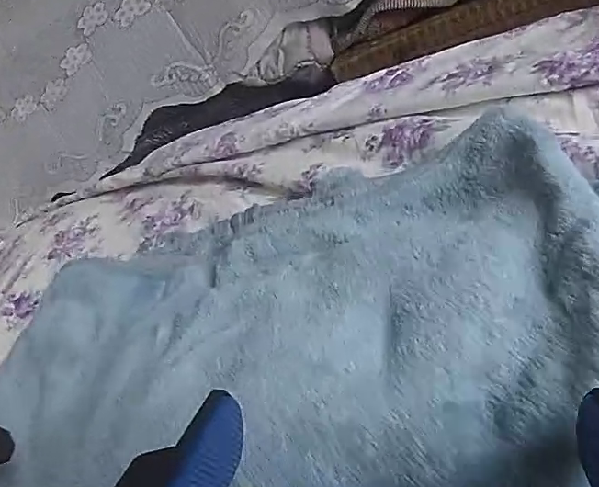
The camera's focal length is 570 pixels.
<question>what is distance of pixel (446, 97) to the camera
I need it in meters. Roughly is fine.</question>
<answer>0.35 m.</answer>
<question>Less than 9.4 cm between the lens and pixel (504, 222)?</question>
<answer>No.</answer>
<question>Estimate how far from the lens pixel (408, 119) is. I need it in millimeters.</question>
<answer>368 mm.</answer>
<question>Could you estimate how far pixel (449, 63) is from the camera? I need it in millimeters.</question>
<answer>394 mm.</answer>
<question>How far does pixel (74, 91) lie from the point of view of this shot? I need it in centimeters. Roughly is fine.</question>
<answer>74 cm.</answer>
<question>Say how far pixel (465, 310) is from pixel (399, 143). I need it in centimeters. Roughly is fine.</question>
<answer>20 cm.</answer>
